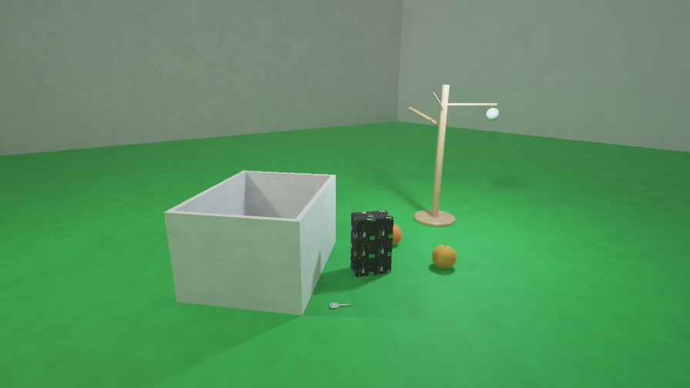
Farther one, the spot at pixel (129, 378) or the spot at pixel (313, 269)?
spot at pixel (313, 269)
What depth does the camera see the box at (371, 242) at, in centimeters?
93.8
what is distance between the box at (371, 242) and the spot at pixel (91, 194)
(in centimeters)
140.7
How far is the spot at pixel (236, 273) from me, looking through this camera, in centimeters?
79.3
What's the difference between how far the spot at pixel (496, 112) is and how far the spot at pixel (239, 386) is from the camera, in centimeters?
63.9
